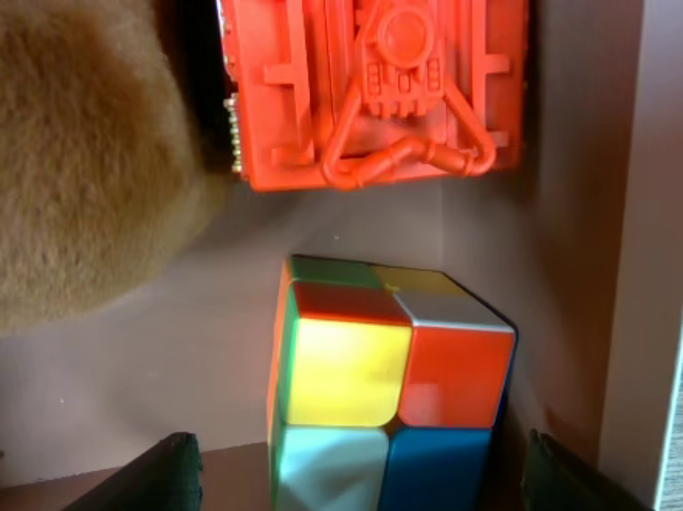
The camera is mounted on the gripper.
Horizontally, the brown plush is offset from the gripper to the left.
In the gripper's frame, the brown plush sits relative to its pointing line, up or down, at 0.050m up.
